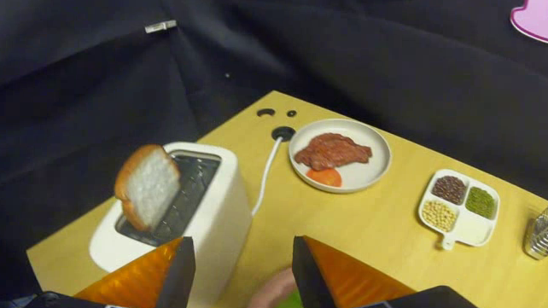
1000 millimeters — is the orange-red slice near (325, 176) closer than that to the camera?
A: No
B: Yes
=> B
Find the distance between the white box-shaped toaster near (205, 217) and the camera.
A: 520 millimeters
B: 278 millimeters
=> B
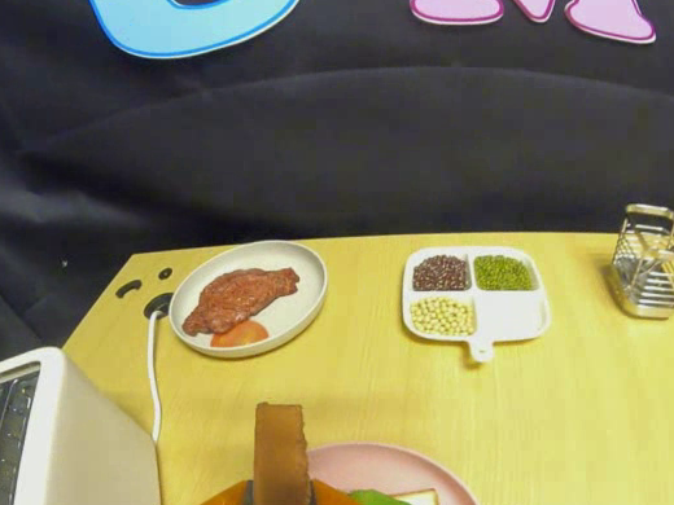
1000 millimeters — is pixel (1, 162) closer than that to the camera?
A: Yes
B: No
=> A
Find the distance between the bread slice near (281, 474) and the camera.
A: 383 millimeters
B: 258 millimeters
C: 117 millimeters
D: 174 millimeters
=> C
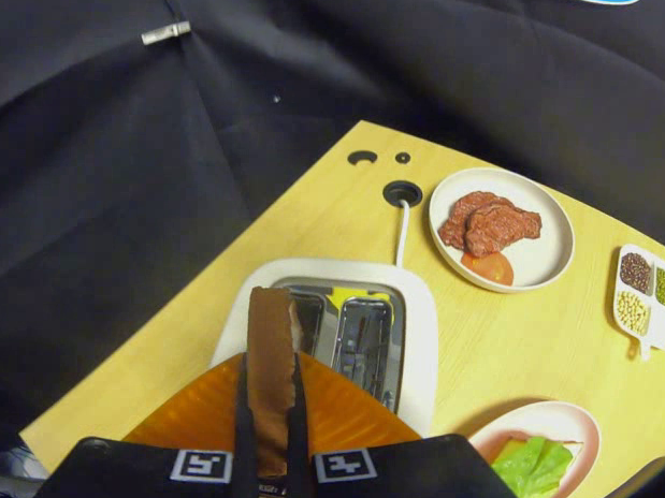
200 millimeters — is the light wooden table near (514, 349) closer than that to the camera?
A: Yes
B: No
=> B
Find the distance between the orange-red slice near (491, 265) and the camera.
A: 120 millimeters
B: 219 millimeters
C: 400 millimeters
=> C
